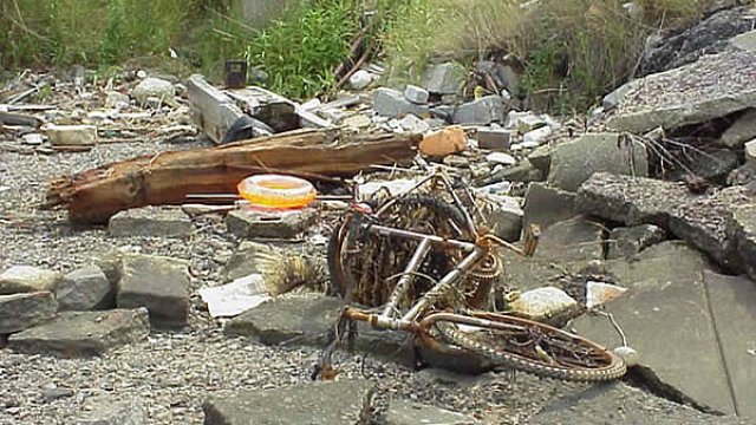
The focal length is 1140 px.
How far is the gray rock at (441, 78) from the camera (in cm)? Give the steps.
Opposite edges: (422, 77), (465, 77)
Real span ≈ 29.1 cm
Span in pixels = 465 - 422 = 43 px
Distance = focal length * real span / span in pixels = 1140 * 29.1 / 43 = 771.5 cm
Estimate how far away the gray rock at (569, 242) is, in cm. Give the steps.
Opposite edges: (539, 241), (605, 236)
Real span ≈ 25.4 cm
Span in pixels = sqrt((605 - 539)^2 + (241 - 236)^2) = 66 px
Distance = focal length * real span / span in pixels = 1140 * 25.4 / 66 = 438.7 cm
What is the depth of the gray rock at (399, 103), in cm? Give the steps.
Opposite edges: (372, 99), (428, 109)
Real span ≈ 37.6 cm
Span in pixels = sqrt((428 - 372)^2 + (109 - 99)^2) = 57 px
Distance = focal length * real span / span in pixels = 1140 * 37.6 / 57 = 752.0 cm
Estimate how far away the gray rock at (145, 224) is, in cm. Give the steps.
Opposite edges: (107, 224), (192, 224)
Real span ≈ 35.1 cm
Span in pixels = 192 - 107 = 85 px
Distance = focal length * real span / span in pixels = 1140 * 35.1 / 85 = 470.8 cm
